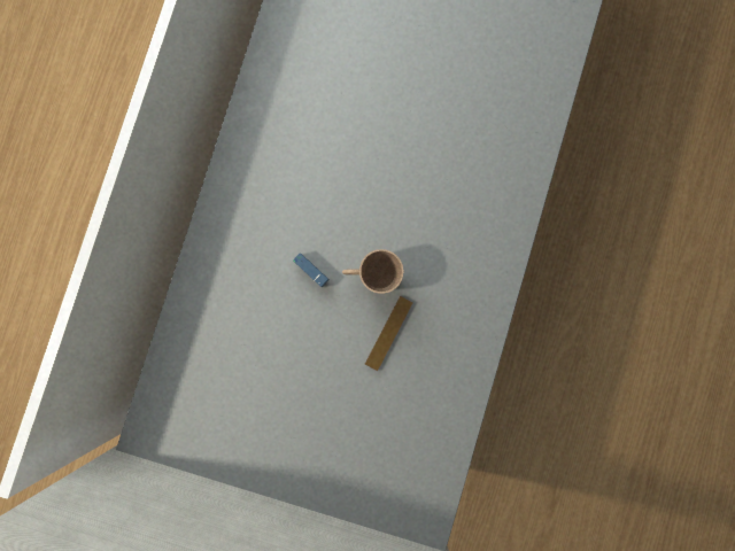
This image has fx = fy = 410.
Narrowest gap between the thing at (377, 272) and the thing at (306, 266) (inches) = 1.5
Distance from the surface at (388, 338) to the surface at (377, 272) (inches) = 6.2
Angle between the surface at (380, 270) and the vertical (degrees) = 90
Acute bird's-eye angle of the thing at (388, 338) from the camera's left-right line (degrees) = 62
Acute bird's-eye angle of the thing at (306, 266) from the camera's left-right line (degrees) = 43
